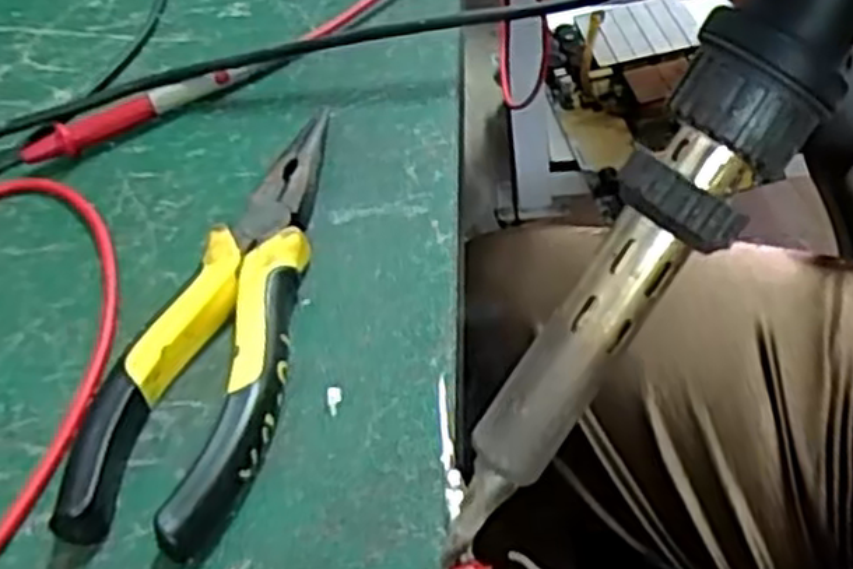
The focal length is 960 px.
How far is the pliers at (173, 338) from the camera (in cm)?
28.8
